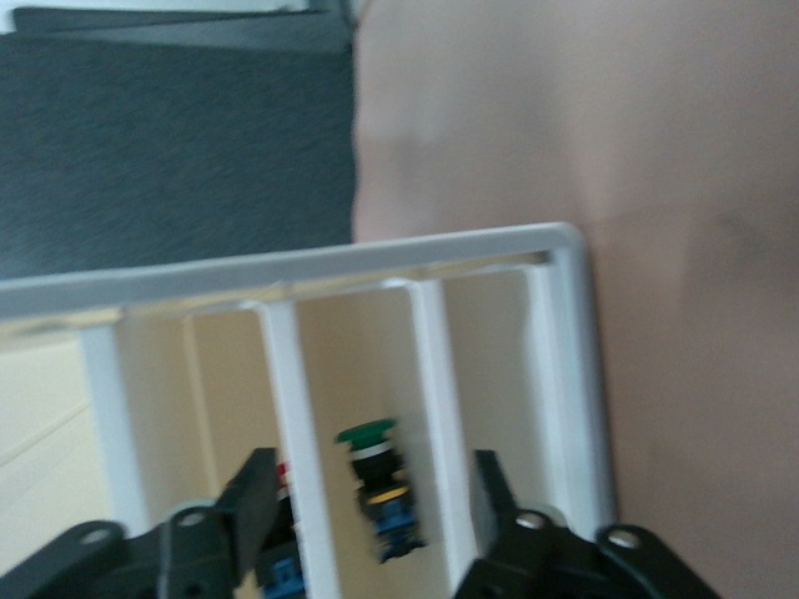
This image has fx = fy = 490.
Question: left or right of the gripper, the white slat?
Answer: right

Question: How much do I need to move up or down, in my own frame, to center the gripper on the white slat?
Answer: up by 0.5 centimeters

Question: Determine the axial distance between the fingertips and the white slat.
Answer: 6.7 centimeters

Question: How far away from the fingertips is the green-capped button?
Answer: 12.9 centimeters

